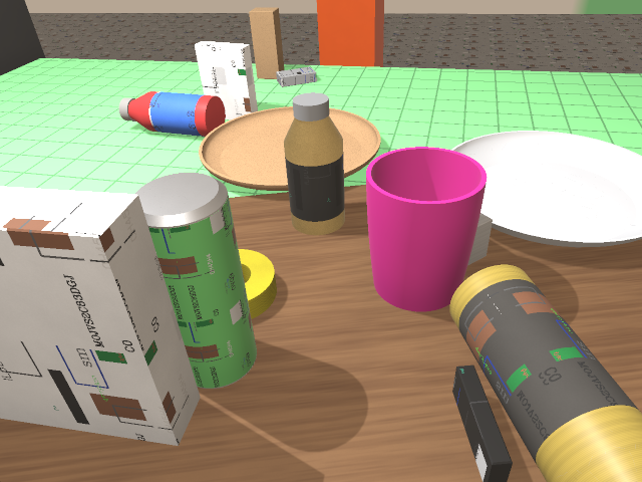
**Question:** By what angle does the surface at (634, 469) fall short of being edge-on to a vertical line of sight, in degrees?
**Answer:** 65

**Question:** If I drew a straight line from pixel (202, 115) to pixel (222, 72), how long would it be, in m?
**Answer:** 0.079

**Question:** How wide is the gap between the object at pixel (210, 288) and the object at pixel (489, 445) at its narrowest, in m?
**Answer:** 0.130

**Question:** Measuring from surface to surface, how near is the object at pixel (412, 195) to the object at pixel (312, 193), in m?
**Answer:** 0.030

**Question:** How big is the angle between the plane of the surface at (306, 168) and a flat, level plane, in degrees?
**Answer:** 90

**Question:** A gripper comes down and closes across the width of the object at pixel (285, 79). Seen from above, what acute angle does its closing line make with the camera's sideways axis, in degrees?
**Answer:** 74

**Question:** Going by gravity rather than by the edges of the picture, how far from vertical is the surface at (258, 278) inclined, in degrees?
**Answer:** 90

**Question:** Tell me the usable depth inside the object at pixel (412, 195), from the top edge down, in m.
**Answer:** 0.090

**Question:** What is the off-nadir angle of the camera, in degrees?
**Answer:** 54

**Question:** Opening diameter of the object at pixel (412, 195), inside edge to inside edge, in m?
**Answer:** 0.074

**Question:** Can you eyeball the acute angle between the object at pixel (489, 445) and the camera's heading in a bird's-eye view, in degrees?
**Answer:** 2

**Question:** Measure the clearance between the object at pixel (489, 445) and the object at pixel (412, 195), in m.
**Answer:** 0.070

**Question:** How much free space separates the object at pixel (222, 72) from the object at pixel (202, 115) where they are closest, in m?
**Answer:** 0.023

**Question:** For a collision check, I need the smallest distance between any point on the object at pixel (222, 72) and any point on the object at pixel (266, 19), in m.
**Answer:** 0.148

